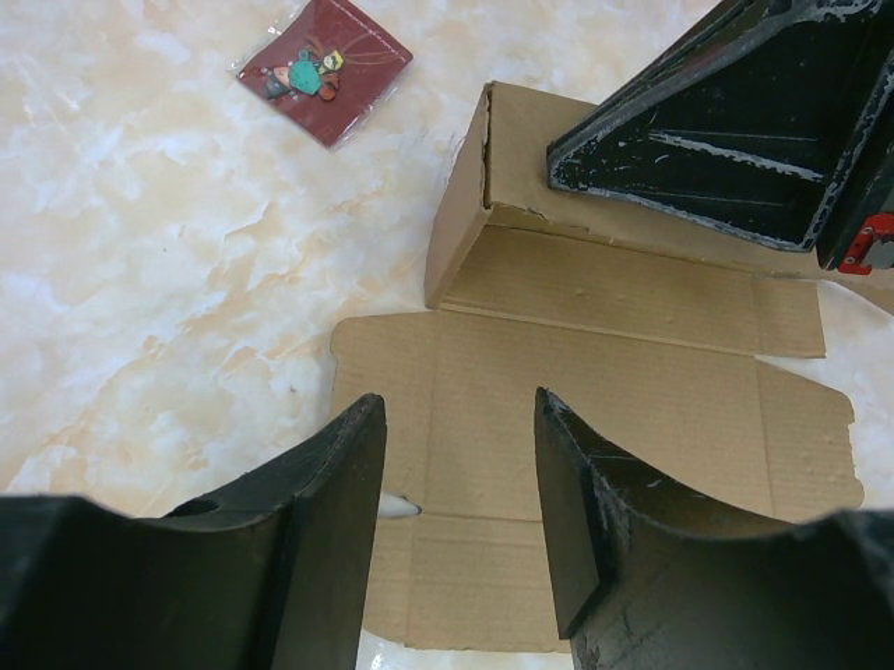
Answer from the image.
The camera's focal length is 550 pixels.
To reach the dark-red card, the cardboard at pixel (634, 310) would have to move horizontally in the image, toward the left.
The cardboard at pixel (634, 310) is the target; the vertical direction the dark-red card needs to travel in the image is down.
